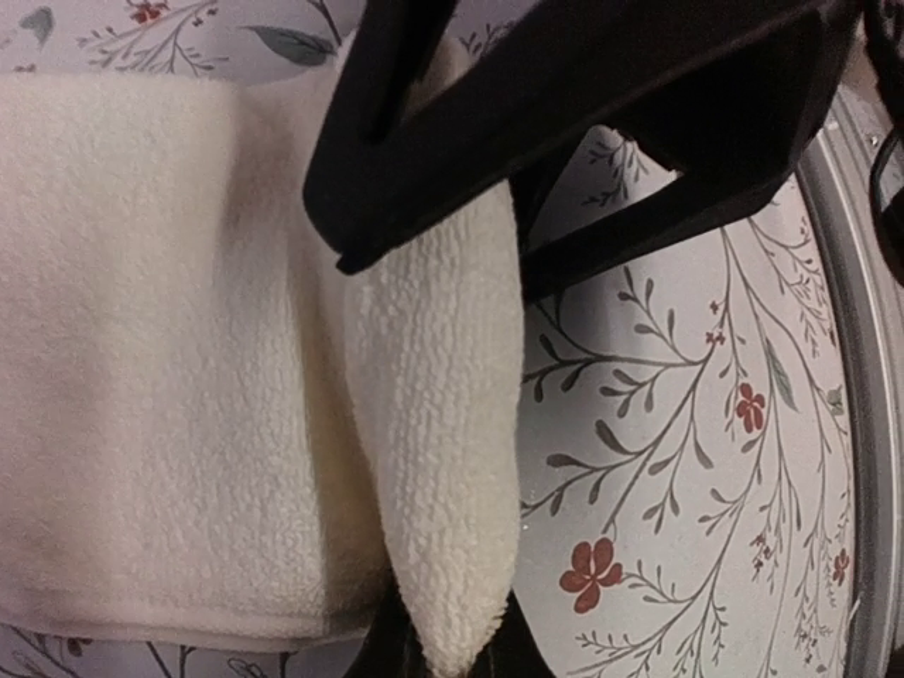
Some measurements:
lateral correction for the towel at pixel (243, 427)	Left.
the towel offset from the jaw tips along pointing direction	1.4 cm.
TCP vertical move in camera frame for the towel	Up.
